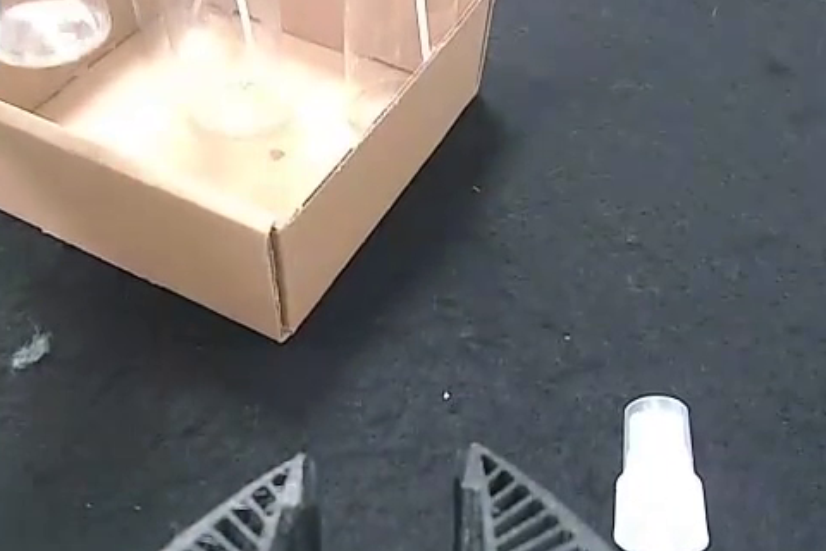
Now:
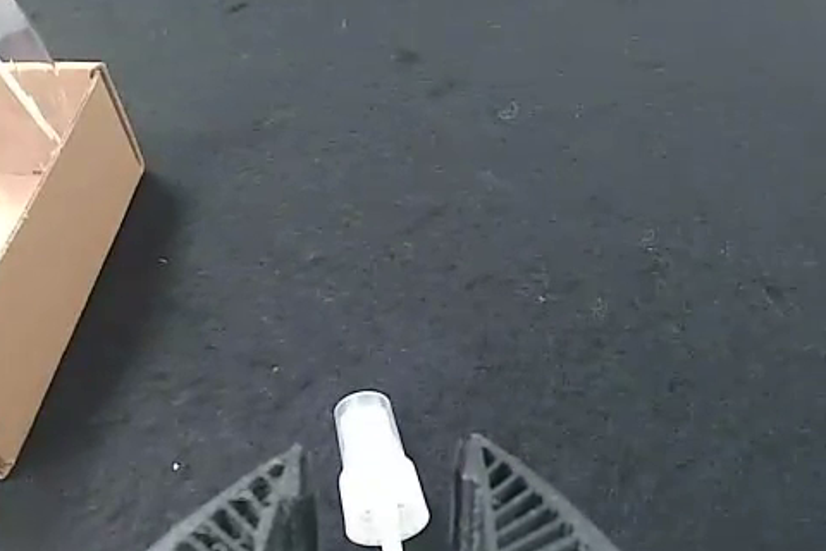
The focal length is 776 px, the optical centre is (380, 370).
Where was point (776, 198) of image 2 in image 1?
out of view
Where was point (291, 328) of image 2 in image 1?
[590, 303]
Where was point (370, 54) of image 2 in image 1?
[737, 52]
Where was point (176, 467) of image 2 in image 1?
[446, 396]
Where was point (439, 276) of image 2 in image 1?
[760, 308]
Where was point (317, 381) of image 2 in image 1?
[607, 367]
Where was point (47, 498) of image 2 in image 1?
[317, 377]
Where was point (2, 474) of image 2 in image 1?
[281, 339]
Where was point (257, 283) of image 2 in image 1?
[565, 245]
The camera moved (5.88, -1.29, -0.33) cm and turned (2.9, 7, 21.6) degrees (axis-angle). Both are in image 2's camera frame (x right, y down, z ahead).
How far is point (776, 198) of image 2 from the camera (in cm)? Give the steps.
Same point in image 1: out of view, so can't triangulate
Depth by eye ≈ 28.1 cm
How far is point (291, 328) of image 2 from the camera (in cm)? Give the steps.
Same point in image 1: (590, 303)
Lens distortion: small
Corrected for the turn = (590, 303) rotated by (-2.9, -7, -21.6) degrees = (462, 290)
Disparity in x = 462 - 291 = 171 px
Pixels from centre = 462 - 380 = 82 px
Depth = (focal length * move right - pixels from centre * move ahead) / disparity = (776 * 5.88 - 82 * (-0.33)) / 171 = (4562.88 - (-27.06)) / 171 = 4589.94 / 171 = 26.8 cm
